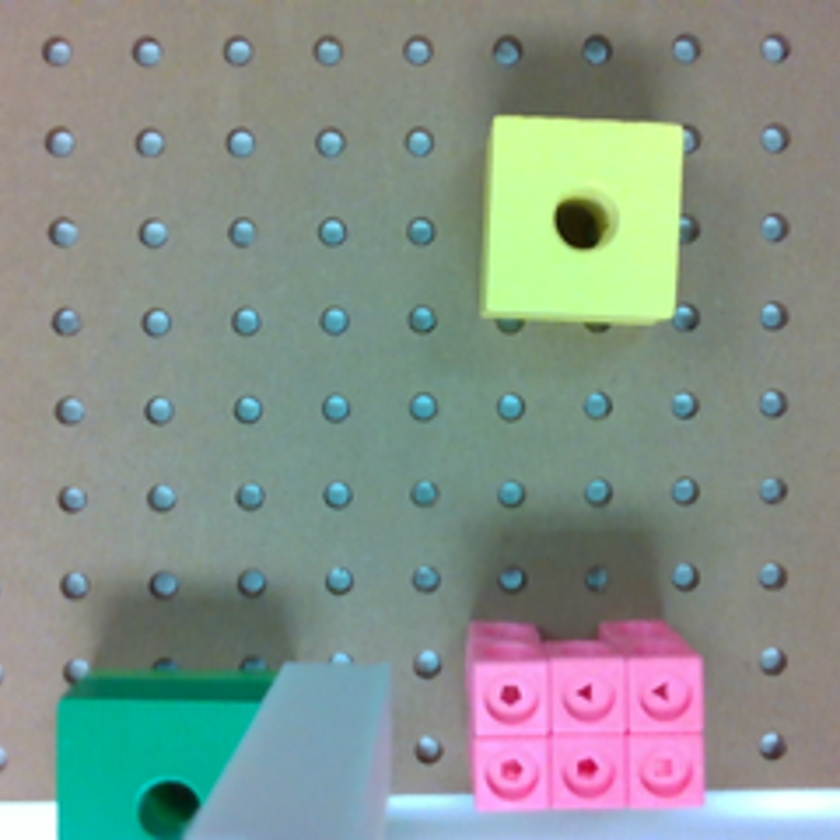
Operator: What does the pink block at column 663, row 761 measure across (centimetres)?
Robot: About 2.0 cm
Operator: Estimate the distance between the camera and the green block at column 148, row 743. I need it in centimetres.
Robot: About 28.3 cm
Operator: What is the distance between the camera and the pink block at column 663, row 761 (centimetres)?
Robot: About 27.9 cm
